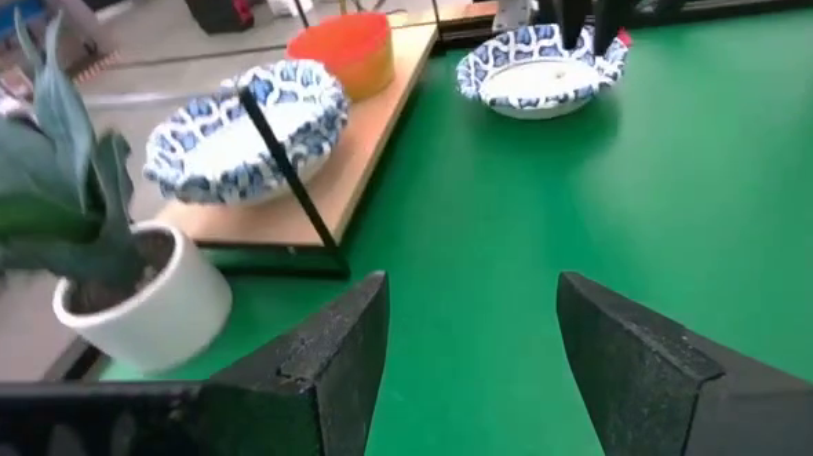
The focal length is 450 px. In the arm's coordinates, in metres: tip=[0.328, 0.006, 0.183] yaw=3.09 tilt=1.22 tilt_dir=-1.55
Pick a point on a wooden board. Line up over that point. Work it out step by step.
Wooden board: pixel (272, 222)
Where the gripper would land: below the image
Error right in the image ~ -0.173 m
Error up in the image ~ 0.205 m
Image right, in the arm's axes = (cos(yaw), sin(yaw)) = (cos(3.09), sin(3.09)) = (-0.999, 0.052)
Image up, in the arm's axes = (-sin(yaw), cos(yaw)) = (-0.052, -0.999)
Move = error right * image right + error up * image up = -0.173 * (-0.999, 0.052) + 0.205 * (-0.052, -0.999) = (0.162, -0.214) m
Target = tip + move = (0.328, 0.006) + (0.162, -0.214) = (0.490, -0.208) m
Length of the move = sqrt(0.162**2 + (-0.214)**2) = 0.268 m
Lined up already (within 0.02 m)? 0.268 >= 0.02, so no
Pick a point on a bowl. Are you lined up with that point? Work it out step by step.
Bowl: pixel (201, 138)
Where the gripper would land: below the image
Error right in the image ~ -0.255 m
Error up in the image ~ 0.296 m
Image right, in the arm's axes = (cos(yaw), sin(yaw)) = (cos(3.09), sin(3.09)) = (-0.999, 0.052)
Image up, in the arm's axes = (-sin(yaw), cos(yaw)) = (-0.052, -0.999)
Move = error right * image right + error up * image up = -0.255 * (-0.999, 0.052) + 0.296 * (-0.052, -0.999) = (0.239, -0.309) m
Target = tip + move = (0.328, 0.006) + (0.239, -0.309) = (0.567, -0.303) m
Length of the move = sqrt(0.239**2 + (-0.309)**2) = 0.391 m
Lined up (within 0.02 m)? 0.391 >= 0.02, so no
